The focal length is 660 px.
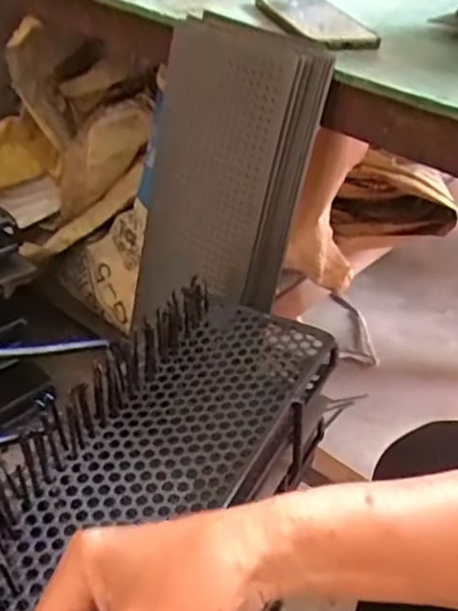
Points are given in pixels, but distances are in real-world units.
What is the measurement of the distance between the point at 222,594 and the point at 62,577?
0.072 metres

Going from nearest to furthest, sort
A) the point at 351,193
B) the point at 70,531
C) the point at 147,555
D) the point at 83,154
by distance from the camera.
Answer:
the point at 147,555
the point at 70,531
the point at 83,154
the point at 351,193

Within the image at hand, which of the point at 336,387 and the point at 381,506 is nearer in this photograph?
the point at 381,506

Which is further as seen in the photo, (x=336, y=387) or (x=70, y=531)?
(x=336, y=387)

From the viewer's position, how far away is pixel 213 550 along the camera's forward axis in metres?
0.277

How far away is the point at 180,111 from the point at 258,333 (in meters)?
0.236

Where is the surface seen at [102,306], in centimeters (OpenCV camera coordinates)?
(-19.6, 0.3, 103.5)

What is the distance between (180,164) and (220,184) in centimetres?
4.9

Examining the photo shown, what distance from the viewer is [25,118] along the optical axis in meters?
1.093

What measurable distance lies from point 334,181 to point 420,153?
346mm

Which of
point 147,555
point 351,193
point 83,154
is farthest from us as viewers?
point 351,193

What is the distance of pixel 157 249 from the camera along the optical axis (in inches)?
28.45

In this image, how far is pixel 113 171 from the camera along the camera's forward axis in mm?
1036

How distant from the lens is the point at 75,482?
0.447 meters

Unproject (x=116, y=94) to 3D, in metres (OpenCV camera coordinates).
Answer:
(-0.176, -0.330, 1.070)

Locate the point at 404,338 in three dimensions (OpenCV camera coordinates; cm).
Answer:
(34.3, 6.5, 127.6)

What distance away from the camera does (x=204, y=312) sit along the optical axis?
58.1cm

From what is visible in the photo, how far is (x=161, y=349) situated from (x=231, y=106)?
0.767 ft

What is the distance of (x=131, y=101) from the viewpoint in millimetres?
1043

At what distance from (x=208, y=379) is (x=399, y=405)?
2.163 ft

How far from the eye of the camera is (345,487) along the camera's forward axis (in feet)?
1.018

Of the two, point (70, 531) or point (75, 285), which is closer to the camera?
point (70, 531)

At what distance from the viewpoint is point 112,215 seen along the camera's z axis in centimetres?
103.8
